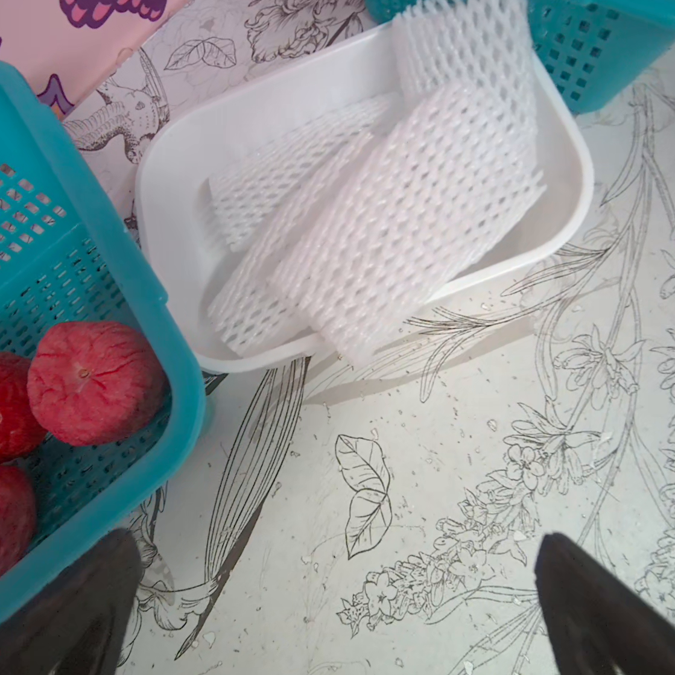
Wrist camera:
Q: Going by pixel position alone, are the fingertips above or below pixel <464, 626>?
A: above
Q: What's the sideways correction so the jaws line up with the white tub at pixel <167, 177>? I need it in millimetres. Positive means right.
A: -111
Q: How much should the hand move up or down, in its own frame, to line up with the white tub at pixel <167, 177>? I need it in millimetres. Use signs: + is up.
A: 50
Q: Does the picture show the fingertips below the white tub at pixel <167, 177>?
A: yes
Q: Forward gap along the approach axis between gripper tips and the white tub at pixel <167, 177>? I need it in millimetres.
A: 213
